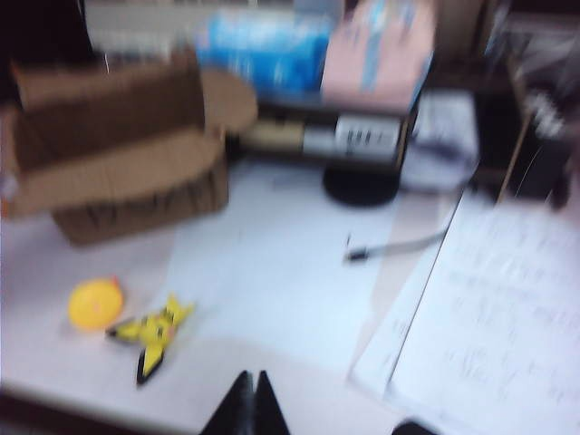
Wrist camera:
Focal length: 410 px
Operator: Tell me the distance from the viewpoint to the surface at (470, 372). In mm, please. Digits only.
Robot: 356
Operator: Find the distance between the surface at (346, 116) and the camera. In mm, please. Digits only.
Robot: 505
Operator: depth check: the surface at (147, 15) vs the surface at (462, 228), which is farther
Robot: surface at (147, 15)
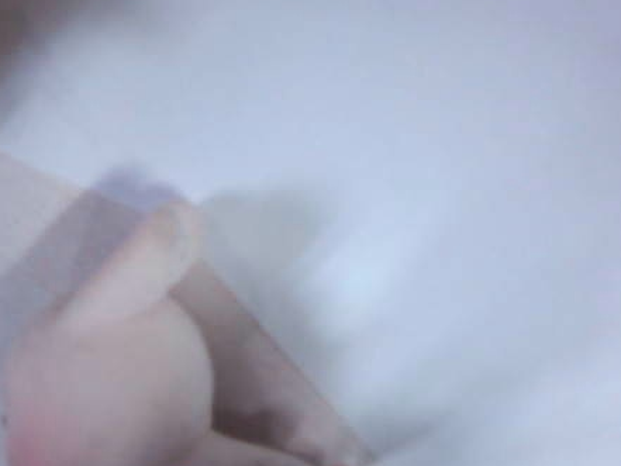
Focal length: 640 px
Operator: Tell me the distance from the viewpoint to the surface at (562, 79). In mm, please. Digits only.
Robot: 96
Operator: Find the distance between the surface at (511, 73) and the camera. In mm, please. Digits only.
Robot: 96
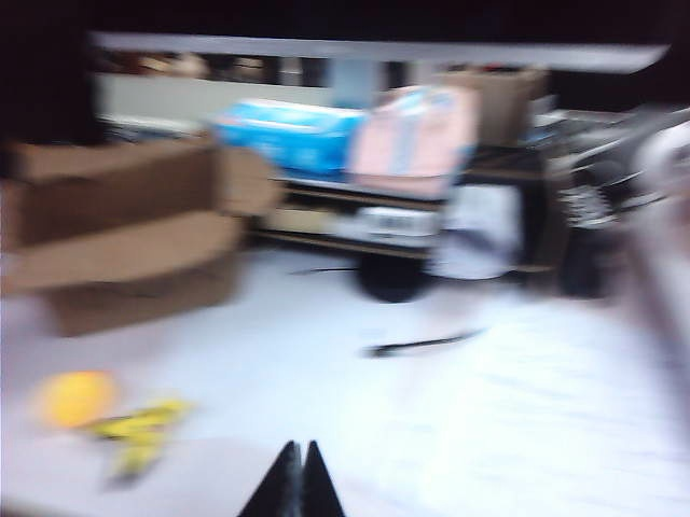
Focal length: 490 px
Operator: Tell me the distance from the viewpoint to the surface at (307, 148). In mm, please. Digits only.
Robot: 571
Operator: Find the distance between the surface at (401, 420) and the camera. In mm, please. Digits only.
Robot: 427
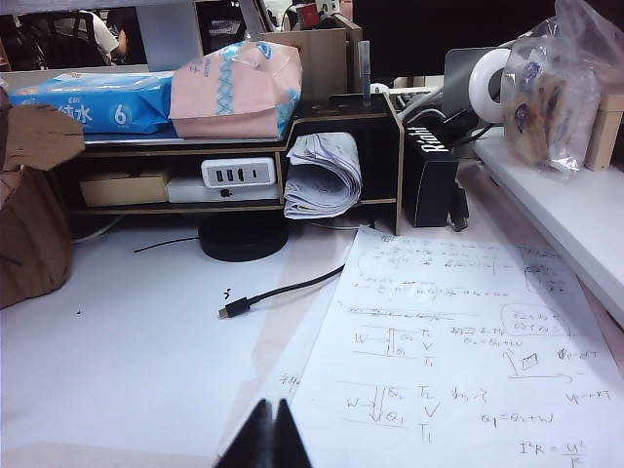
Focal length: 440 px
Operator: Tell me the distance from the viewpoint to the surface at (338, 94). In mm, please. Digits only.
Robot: 653
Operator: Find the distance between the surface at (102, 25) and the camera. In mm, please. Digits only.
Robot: 2353
